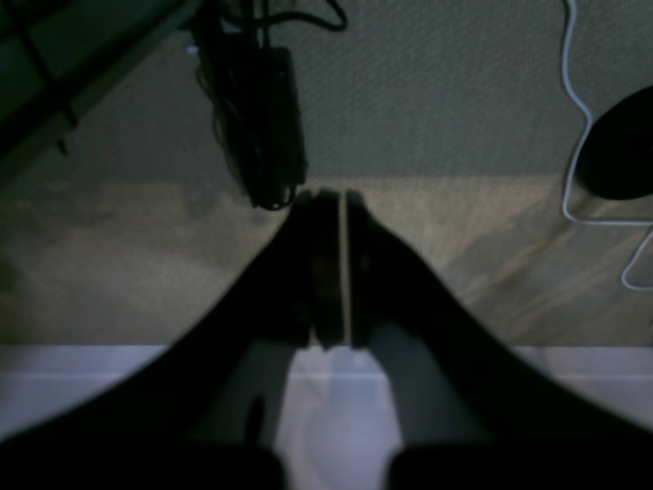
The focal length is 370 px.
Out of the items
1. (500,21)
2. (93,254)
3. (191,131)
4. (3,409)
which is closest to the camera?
(500,21)

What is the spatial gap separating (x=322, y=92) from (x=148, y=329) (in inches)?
33.11

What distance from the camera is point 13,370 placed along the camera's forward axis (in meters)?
1.157

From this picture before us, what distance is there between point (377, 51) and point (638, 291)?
2.939 feet

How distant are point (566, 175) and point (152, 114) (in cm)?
73.4

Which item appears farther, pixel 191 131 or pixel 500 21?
pixel 191 131

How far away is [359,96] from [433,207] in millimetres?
266

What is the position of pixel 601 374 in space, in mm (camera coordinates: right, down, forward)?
(829, 390, 1081)

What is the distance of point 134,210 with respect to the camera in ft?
2.514

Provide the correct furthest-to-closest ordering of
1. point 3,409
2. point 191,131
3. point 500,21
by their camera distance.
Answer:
point 3,409, point 191,131, point 500,21

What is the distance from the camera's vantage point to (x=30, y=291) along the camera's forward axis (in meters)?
0.953

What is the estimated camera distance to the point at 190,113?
2.038 feet

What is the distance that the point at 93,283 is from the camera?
36.51 inches

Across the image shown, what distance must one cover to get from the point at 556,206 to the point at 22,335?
4.627 ft

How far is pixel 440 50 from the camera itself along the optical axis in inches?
20.52

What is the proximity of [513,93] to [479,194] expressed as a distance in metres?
0.191

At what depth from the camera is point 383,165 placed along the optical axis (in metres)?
0.653

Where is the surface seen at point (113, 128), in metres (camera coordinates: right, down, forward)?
(-0.358, -0.196, 0.644)

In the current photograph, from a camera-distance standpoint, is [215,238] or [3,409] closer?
[215,238]

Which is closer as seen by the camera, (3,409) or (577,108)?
(577,108)

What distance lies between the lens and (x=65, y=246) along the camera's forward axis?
842 millimetres

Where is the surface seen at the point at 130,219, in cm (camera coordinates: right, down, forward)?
(-40.3, -5.2, 78.4)

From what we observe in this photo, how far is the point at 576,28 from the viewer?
49.7cm
